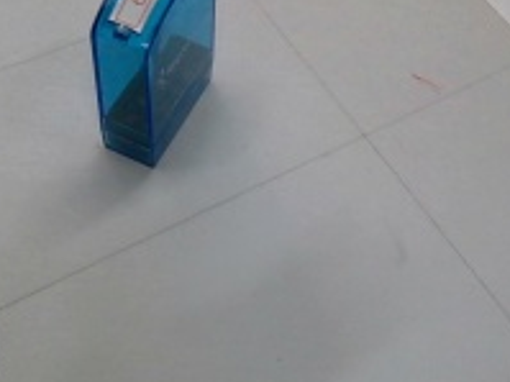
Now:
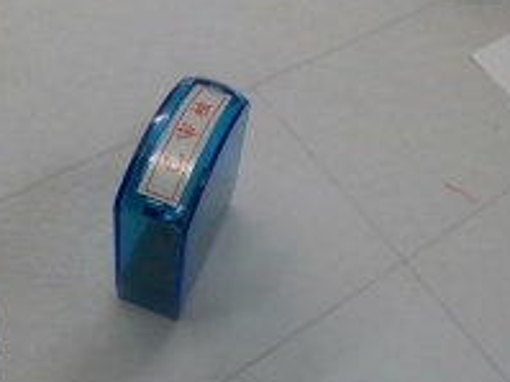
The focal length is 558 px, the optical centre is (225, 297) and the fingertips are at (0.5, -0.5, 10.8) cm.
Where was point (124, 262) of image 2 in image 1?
[106, 105]
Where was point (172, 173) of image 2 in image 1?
[138, 5]
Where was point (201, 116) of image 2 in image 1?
out of view
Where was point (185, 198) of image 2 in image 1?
[148, 26]
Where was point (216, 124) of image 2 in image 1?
out of view
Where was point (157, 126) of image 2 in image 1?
out of view
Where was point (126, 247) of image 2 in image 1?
[105, 81]
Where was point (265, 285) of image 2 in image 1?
[235, 146]
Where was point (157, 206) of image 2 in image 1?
[124, 31]
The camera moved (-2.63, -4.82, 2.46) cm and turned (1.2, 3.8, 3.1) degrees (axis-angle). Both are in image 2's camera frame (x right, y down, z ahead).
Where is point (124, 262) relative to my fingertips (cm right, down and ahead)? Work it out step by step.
In image 1: (106, 105)
Lens distortion: small
Without the rotation = (106, 105) rotated by (-1.2, -3.8, -3.1) degrees = (58, 123)
Disparity in y = 123 − 262 = -139 px
Pixels from centre = 123 − 297 = -174 px
Depth = (focal length × move down − pixels from centre × move ahead) / disparity = (558 × (-4.82) − (-174) × 2.46) / (-139) = (-2689.56 − (-428.04)) / (-139) = -2261.52 / (-139) = 16.3 cm
Right of the camera = (x − centre x) × depth / focal length = (124 − 225) × 16.3 / 558 = -3.0 cm
Down from the camera = (y − centre y) × depth / focal length = (262 − 297) × 16.3 / 558 = -1.0 cm
From the fingertips = (right, down, depth) − fingertips = (-3.0, -1.0, 16.3) − (0.5, -0.5, 10.8) = (-3.5, -0.5, 5.5) cm
Between the fingers? no
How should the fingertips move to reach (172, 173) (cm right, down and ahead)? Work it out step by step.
In image 1: (138, 5)
Lens distortion: small
Without the rotation = (138, 5) rotated by (-1.2, -3.8, -3.1) degrees = (85, 22)
Disparity in y = 22 − 173 = -151 px
Pixels from centre = 22 − 297 = -275 px
Depth = (focal length × move down − pixels from centre × move ahead) / disparity = (558 × (-4.82) − (-275) × 2.46) / (-151) = (-2689.56 − (-676.5)) / (-151) = -2013.06 / (-151) = 13.3 cm
Right of the camera = (x − centre x) × depth / focal length = (172 − 225) × 13.3 / 558 = -1.3 cm
Down from the camera = (y − centre y) × depth / focal length = (173 − 297) × 13.3 / 558 = -3.0 cm
From the fingertips = (right, down, depth) − fingertips = (-1.3, -3.0, 13.3) − (0.5, -0.5, 10.8) = (-1.8, -2.5, 2.5) cm
Between the fingers? no
